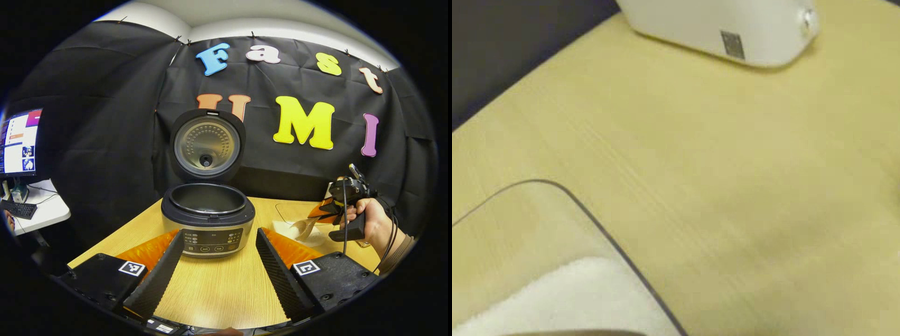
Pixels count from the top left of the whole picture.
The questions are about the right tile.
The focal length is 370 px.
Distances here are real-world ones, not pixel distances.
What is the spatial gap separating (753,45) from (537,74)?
0.316 meters

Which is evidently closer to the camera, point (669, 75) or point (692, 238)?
point (692, 238)

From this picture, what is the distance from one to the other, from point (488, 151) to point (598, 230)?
212mm

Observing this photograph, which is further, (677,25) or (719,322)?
(677,25)

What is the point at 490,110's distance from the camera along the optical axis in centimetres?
46.9

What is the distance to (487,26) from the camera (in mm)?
396

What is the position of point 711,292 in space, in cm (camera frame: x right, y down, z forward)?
(3.0, 9.1, 24.3)

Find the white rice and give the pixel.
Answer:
(570, 301)

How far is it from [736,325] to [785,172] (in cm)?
13.8

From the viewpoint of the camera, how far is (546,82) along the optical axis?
47.5 centimetres

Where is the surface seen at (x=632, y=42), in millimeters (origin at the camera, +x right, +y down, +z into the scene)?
(-41, -191, 483)

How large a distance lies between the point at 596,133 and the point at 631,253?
0.163 metres

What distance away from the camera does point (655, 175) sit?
1.061 feet

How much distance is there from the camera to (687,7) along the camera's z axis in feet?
1.157

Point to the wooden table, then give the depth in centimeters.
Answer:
(753, 161), 31.1 centimeters

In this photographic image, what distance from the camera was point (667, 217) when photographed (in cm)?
29.1

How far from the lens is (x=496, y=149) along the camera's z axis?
1.326ft

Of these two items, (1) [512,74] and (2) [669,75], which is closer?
(2) [669,75]

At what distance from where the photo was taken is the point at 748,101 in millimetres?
359
